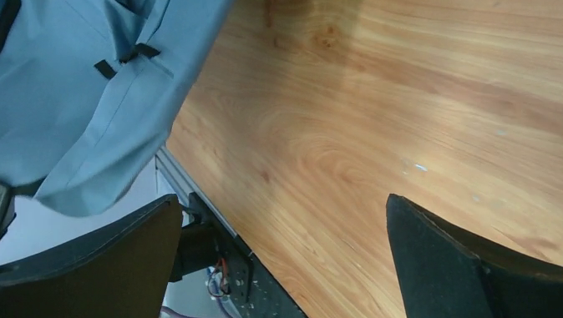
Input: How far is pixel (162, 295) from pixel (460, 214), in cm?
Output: 17.3
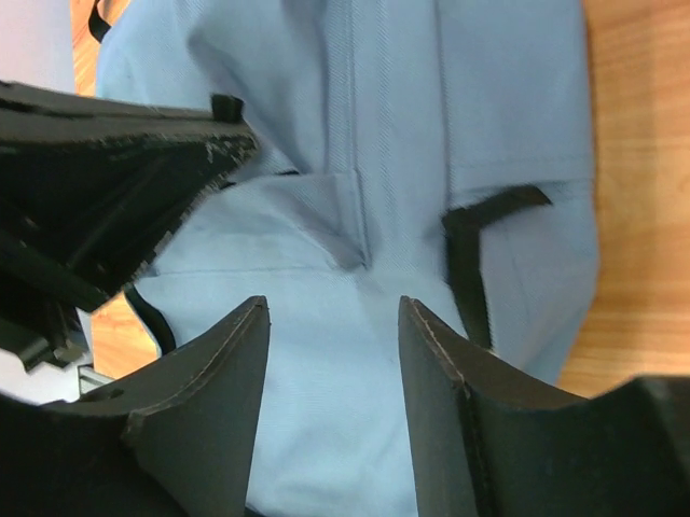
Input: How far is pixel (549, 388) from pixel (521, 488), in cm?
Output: 2.8
